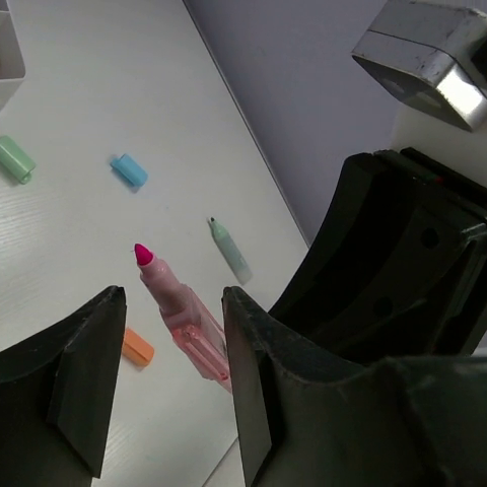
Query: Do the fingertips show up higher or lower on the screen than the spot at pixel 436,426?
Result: Higher.
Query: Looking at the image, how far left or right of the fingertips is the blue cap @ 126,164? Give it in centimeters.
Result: Left by 6.6 centimeters.
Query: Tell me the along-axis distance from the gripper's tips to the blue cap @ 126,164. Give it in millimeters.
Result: About 288 millimeters.
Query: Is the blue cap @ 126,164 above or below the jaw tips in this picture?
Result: Above.
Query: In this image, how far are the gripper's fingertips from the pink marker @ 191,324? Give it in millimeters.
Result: About 14 millimeters.
